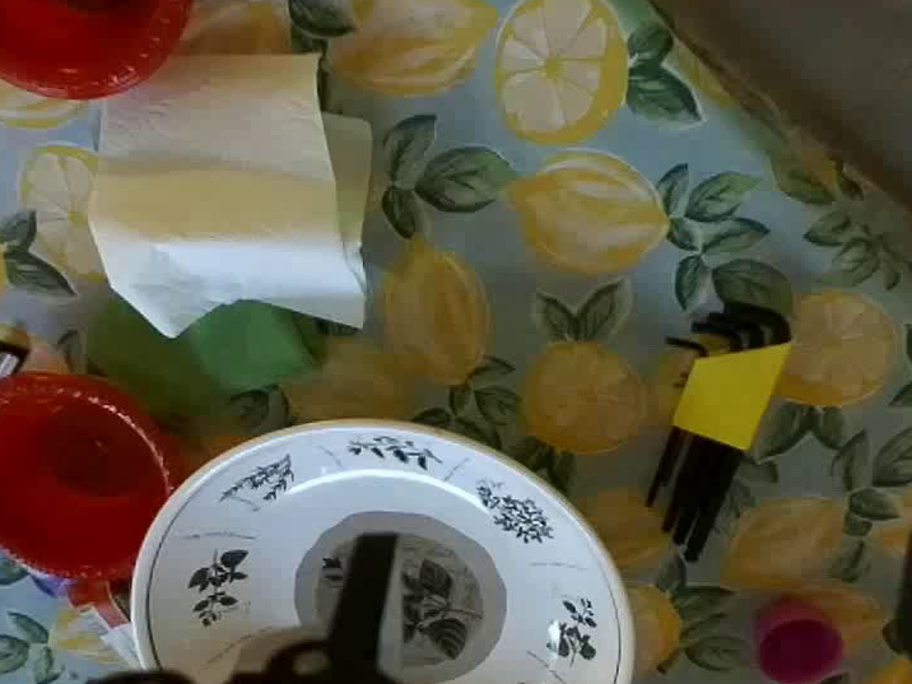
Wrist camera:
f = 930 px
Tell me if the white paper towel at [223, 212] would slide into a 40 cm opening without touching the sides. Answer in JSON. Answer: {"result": true}
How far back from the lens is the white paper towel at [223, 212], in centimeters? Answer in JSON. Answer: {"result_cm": 49.5}
